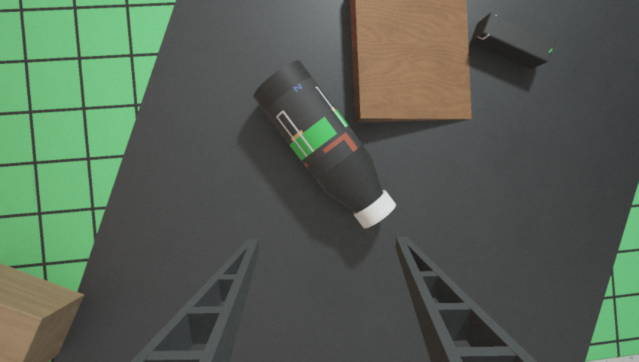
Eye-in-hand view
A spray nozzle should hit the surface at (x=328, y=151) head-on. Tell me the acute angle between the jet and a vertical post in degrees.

About 12°.

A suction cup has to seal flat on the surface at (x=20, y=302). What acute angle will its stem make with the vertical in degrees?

About 90°.

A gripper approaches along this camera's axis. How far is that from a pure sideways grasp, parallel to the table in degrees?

About 85°.

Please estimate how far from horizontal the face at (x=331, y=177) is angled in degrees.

About 39°.

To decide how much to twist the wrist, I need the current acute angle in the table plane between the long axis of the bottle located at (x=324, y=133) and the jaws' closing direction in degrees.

About 54°.

